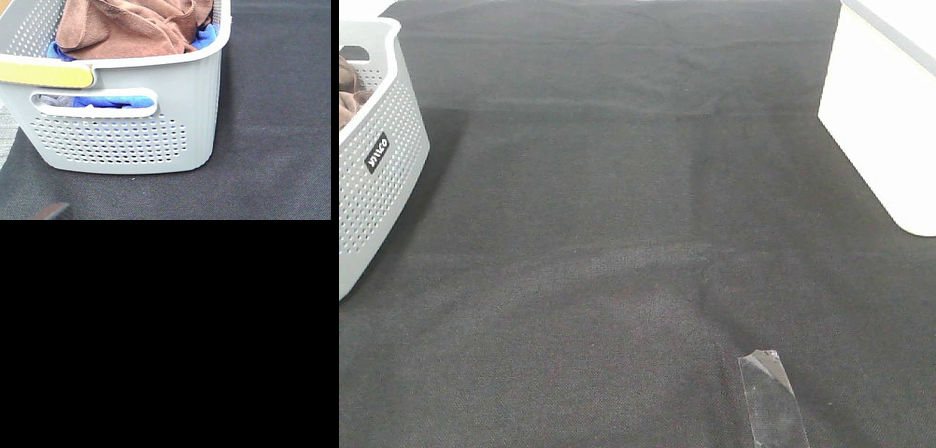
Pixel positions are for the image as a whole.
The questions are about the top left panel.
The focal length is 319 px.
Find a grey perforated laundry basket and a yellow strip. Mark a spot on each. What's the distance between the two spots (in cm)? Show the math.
Grey perforated laundry basket: pixel (126, 136), depth ≈ 35.6 cm
Yellow strip: pixel (44, 72), depth ≈ 27.9 cm
Offset across the image ≈ 7.5 cm
Depth offset = 35.6 - 27.9 = 7.7 cm
Distance = √(offset across the image² + depth offset²) = √(7.5² + 7.7²) = 10.7 cm
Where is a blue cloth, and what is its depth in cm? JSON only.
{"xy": [206, 35], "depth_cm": 54.9}
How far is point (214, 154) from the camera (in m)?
0.448
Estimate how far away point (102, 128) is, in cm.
34.5
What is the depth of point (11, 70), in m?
0.282
